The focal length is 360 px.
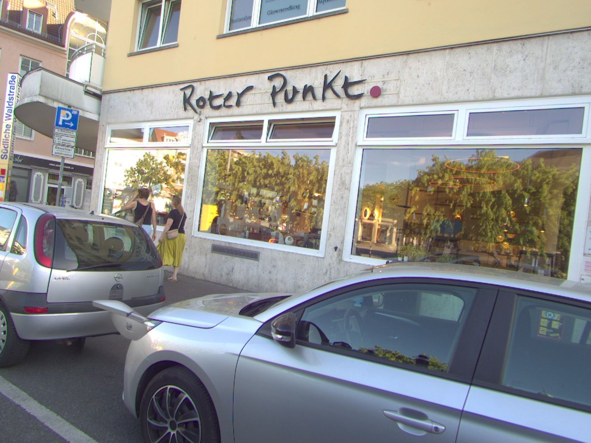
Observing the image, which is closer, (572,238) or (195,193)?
(572,238)

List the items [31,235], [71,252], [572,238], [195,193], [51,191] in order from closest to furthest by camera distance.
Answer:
[31,235] < [71,252] < [572,238] < [195,193] < [51,191]

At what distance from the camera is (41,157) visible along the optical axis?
76.7 ft

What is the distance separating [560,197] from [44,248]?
29.9 ft

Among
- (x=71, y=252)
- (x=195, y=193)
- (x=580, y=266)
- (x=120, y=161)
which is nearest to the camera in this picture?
(x=71, y=252)

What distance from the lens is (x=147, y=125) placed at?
30.1 feet

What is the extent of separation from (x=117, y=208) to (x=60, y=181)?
18.7m

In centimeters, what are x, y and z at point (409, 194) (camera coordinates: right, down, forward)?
(354, -80, 1160)

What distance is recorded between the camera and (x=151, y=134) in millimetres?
9194

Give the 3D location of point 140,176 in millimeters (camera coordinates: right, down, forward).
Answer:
(-4761, -1324, 11031)

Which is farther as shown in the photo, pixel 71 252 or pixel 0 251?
pixel 71 252

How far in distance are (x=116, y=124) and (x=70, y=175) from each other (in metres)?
18.4

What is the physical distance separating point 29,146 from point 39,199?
10.8 ft

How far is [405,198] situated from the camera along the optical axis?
11.4m

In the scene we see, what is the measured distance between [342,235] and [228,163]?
1187cm

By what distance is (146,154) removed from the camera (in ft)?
36.5

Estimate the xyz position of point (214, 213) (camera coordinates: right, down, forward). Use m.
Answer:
(-1.95, -0.18, 8.65)

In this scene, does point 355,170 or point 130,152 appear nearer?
point 355,170

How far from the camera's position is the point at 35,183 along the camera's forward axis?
23222 mm

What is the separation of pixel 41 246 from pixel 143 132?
28.5ft

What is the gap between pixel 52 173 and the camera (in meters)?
23.9

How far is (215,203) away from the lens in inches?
342

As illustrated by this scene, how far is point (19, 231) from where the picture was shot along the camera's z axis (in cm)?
330
